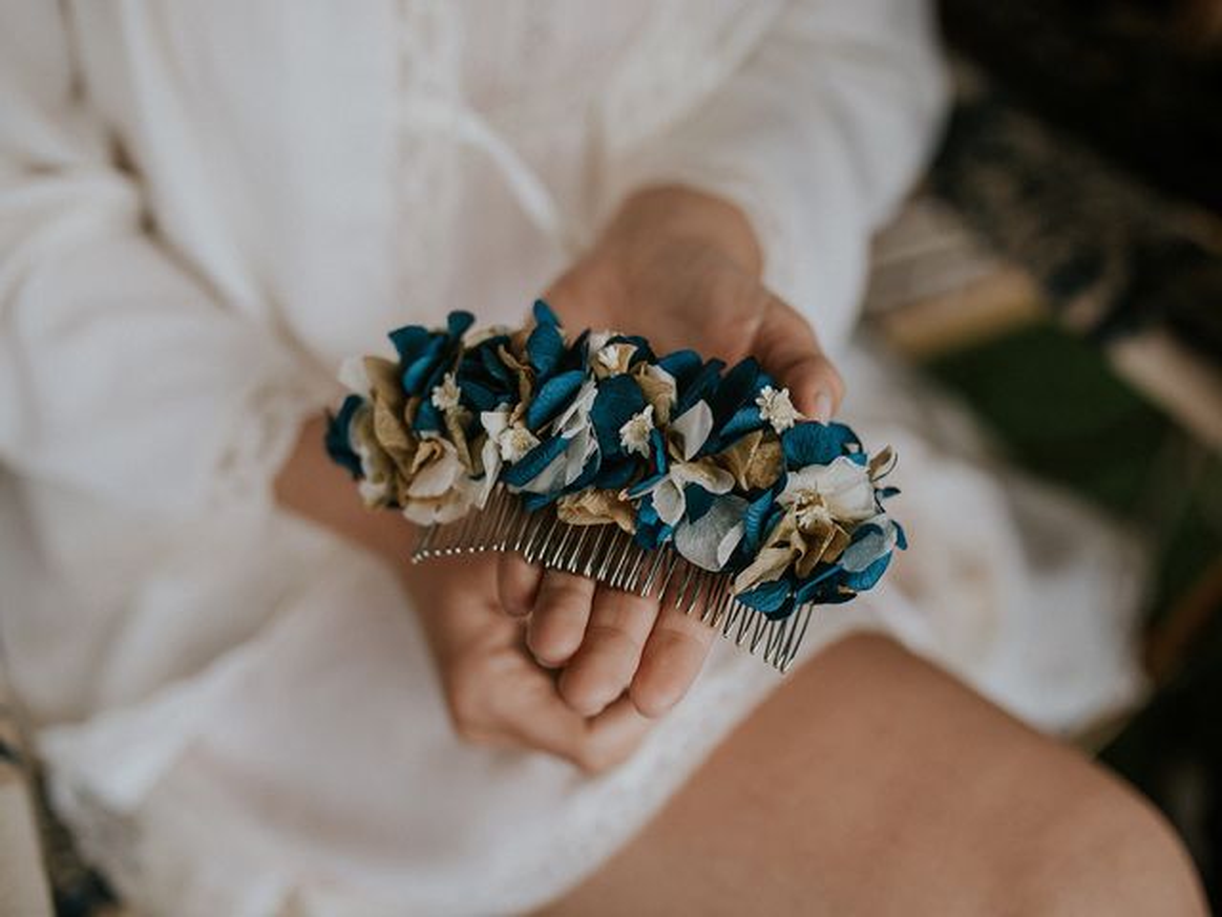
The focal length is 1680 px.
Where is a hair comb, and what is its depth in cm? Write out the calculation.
Position in the image: (619, 472)
Endpoints: (344, 381), (905, 547)
Apparent span = sqrt((905 - 344)^2 + (547 - 381)^2) = 585 px
True span ≈ 13.5 cm
Distance = focal length * true span / apparent span = 1680 * 13.5 / 585 = 38.8 cm
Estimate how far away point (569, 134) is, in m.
0.567
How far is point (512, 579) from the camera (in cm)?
40.8
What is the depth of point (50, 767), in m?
0.510
